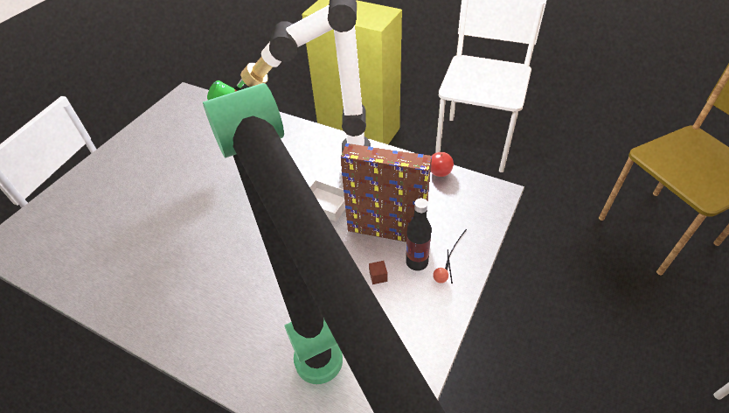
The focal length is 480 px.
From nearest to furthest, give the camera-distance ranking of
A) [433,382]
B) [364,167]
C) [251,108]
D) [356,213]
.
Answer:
1. [251,108]
2. [433,382]
3. [364,167]
4. [356,213]

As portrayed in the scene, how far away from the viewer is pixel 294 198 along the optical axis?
1.943 feet

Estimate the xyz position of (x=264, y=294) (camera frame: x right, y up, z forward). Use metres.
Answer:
(-0.256, -0.225, 1.227)

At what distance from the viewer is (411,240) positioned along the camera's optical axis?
3.849 feet

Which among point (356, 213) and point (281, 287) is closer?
point (281, 287)

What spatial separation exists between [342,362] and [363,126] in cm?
69.5

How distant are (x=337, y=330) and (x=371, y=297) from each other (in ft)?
0.173

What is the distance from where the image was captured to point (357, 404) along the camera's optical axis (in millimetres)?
1035

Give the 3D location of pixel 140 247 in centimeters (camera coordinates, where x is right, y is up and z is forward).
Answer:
(-62.9, -11.4, 134.5)

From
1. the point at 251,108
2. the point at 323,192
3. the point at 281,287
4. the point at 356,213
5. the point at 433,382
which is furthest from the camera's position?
the point at 323,192

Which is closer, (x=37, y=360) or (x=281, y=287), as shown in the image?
(x=281, y=287)

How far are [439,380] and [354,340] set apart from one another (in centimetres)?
63.3

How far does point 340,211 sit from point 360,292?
0.856 m

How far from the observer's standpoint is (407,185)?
3.783 feet

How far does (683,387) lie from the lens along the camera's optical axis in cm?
193.3

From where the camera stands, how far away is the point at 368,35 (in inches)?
94.53

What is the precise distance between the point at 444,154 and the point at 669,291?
1.505 meters

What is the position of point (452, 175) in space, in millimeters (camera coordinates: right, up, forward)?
(272, 96, 1485)

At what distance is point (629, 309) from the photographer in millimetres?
2171

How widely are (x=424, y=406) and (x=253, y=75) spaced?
1.083 m

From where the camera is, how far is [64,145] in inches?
79.73

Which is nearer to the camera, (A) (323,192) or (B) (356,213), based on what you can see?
(B) (356,213)

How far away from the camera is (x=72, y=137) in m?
2.053
